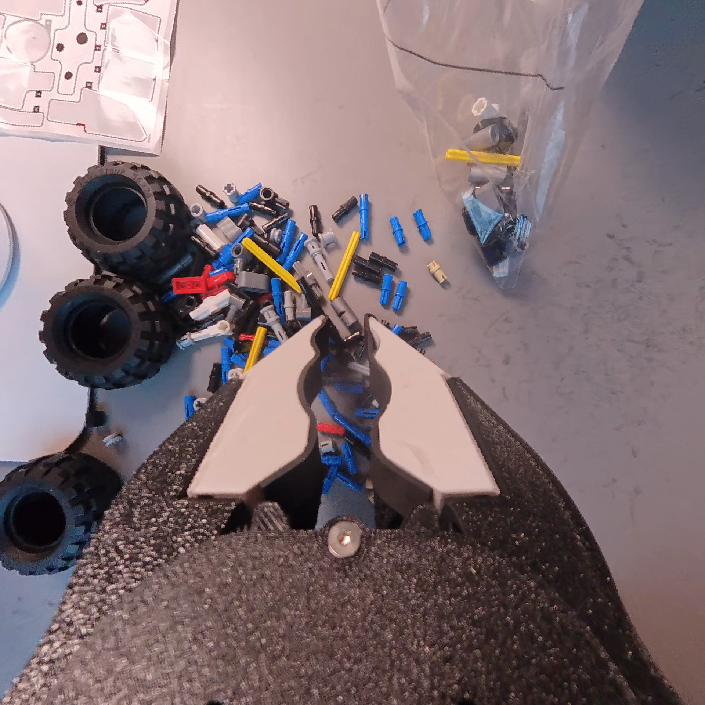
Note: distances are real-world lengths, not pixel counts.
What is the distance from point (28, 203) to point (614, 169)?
0.33 metres

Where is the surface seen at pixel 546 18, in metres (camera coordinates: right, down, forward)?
(0.042, -0.072, 0.064)

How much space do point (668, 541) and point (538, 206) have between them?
18.8cm

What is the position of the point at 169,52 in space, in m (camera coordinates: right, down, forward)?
(-0.103, -0.169, 0.167)

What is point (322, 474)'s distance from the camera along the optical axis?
15.9 cm

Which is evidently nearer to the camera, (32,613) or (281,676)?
(281,676)

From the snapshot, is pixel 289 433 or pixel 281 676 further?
pixel 289 433

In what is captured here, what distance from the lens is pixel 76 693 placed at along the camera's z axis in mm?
37

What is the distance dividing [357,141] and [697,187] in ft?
0.61

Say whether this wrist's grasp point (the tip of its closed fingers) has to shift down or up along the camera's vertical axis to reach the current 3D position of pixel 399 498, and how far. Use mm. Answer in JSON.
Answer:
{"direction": "down", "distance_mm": 50}

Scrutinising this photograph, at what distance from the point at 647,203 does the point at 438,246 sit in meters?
0.12

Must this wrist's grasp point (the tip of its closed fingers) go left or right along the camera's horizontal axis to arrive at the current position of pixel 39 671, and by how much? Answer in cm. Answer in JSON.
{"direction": "left", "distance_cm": 4.4}

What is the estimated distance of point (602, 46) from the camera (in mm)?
65

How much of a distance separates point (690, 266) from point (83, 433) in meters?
0.34

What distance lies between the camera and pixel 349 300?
6.48 inches

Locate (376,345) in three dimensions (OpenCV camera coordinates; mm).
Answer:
(10, -3, 121)

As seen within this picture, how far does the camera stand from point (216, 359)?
0.17 meters

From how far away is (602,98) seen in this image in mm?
163

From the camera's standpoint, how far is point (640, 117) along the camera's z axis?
0.534ft

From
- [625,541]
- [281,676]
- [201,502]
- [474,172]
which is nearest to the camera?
[281,676]

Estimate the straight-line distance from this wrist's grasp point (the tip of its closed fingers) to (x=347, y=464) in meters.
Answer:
0.07

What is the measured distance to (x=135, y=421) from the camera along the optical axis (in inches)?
6.48

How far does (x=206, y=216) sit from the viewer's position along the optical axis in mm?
162

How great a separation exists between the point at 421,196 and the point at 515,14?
0.10m

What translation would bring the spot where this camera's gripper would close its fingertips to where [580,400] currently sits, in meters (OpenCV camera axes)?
(0.124, 0.041, 0.008)

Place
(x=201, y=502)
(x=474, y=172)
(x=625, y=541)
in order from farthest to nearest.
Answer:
(x=625, y=541)
(x=474, y=172)
(x=201, y=502)

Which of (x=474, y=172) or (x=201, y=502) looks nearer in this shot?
(x=201, y=502)
